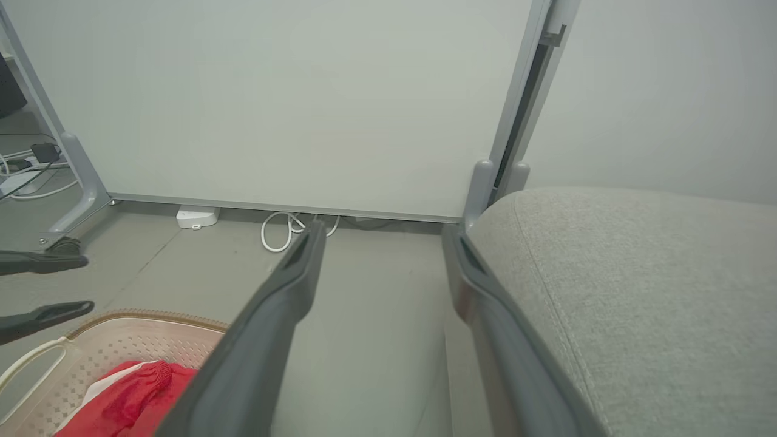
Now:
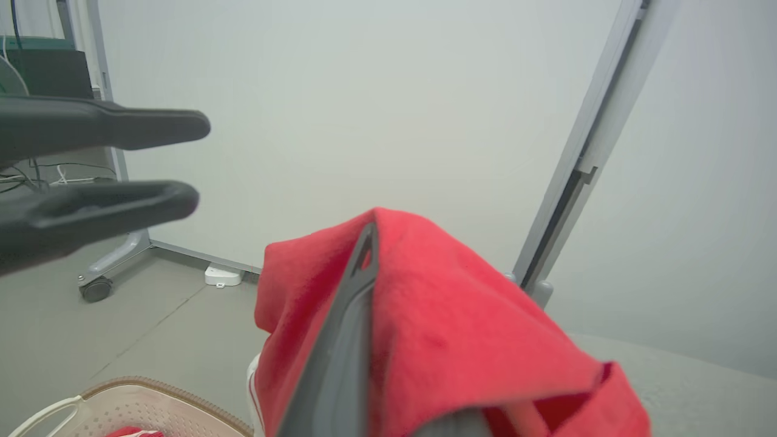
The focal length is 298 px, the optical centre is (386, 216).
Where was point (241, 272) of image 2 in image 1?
[216, 209]
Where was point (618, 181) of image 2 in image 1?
[589, 37]
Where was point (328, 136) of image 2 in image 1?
[270, 31]
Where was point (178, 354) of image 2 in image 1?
[167, 294]
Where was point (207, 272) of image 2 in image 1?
[179, 216]
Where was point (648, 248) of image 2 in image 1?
[621, 109]
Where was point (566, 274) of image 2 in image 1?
[542, 151]
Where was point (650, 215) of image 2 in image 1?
[622, 72]
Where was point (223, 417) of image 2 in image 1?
[220, 328]
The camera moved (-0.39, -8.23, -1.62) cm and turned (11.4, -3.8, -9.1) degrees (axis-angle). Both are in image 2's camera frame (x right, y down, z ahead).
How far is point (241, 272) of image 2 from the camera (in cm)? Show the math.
In image 1: (216, 209)
Lens distortion: small
With the camera's turn undone = (216, 209) rotated by (-11.4, 3.8, 9.1) degrees = (239, 243)
Parallax in y = 243 - 272 = -29 px
Pixels from centre = 243 - 216 = 27 px
Depth = (focal length · move down - pixels from centre · move ahead) / parallax = (298 · (-8.23) - 27 · (-1.62)) / (-29) = (-2452.54 - (-43.74)) / (-29) = -2408.8 / (-29) = 83.1 cm
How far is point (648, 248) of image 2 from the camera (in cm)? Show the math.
In image 1: (621, 109)
Lens distortion: too large to triangulate
Depth ≈ 56.7 cm
